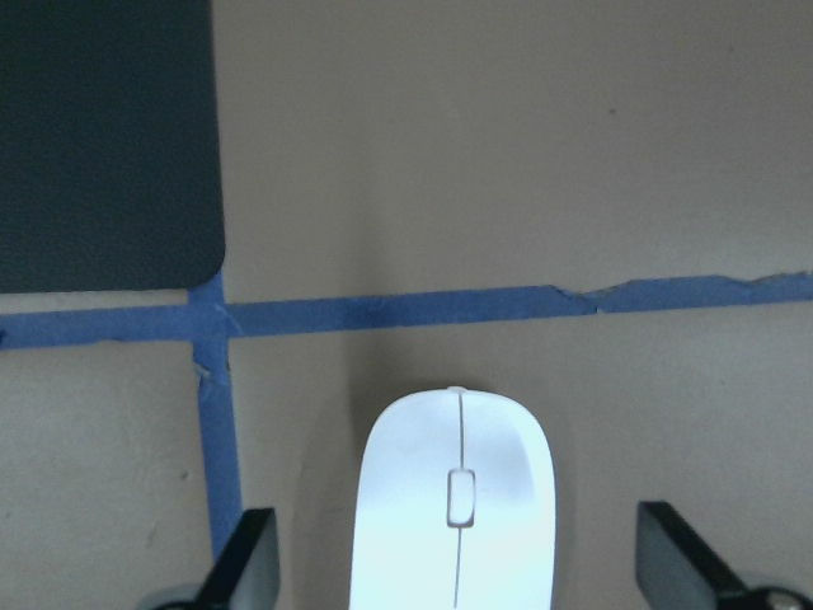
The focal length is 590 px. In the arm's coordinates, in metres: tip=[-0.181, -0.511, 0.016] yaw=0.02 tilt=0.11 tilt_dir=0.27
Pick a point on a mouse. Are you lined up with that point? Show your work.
Mouse: pixel (455, 528)
Spot straight below the gripper: (449, 510)
Offset right in the image ~ 0.002 m
Offset up in the image ~ -0.005 m
Image right, in the arm's axes = (cos(yaw), sin(yaw)) = (cos(0.02), sin(0.02)) = (1.000, 0.020)
Image up, in the arm's axes = (-sin(yaw), cos(yaw)) = (-0.020, 1.000)
Move = offset right * image right + offset up * image up = 0.002 * (1.000, 0.020) + (-0.005) * (-0.020, 1.000) = (0.002, -0.005) m
New position = tip + move = (-0.181, -0.511) + (0.002, -0.005) = (-0.179, -0.516) m
Distance to move = sqrt(0.002**2 + (-0.005)**2) = 0.005 m
Lined up (within 0.02 m)? 0.005 < 0.02, so yes
